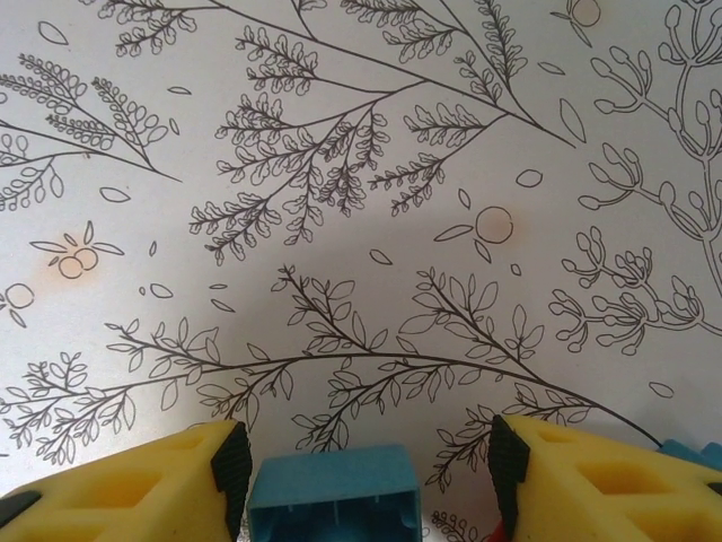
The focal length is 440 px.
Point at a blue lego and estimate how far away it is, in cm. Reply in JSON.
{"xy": [350, 496], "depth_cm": 7.9}
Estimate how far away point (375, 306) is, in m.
0.10
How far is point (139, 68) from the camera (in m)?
0.10
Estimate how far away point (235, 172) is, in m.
0.10
